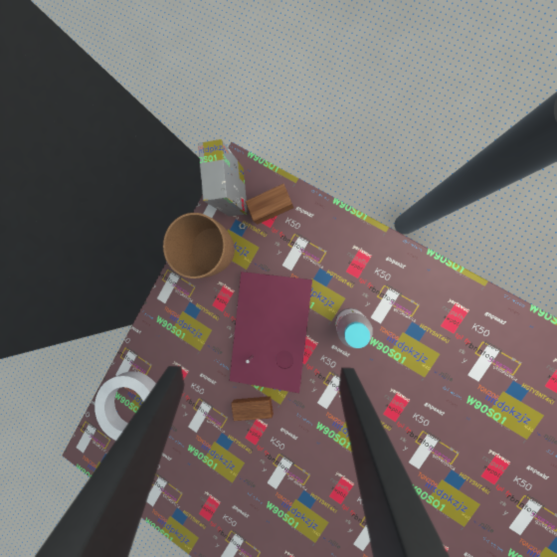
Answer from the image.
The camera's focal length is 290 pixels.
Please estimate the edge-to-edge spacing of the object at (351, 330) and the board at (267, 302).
4.3cm.
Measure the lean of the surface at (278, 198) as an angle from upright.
90 degrees.
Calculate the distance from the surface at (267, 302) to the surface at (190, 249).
15.5cm.
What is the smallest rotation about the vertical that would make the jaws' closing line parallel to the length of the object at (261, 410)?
9 degrees.
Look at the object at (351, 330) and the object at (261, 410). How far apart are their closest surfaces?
15.4cm.
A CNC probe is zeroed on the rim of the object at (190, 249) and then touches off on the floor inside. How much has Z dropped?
6.9cm.
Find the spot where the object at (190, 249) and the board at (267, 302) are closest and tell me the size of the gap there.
2.2cm.
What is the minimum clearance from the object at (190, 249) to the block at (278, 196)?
4.2cm.
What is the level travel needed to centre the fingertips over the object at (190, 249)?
17.7cm.
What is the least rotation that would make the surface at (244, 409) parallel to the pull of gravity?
90 degrees.
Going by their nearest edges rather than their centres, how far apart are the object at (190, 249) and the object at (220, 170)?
1.5cm.
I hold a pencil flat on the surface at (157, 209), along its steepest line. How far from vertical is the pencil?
0 degrees.
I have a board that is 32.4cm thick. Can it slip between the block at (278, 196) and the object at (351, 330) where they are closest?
No.
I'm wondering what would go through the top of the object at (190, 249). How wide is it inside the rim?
8.7cm.
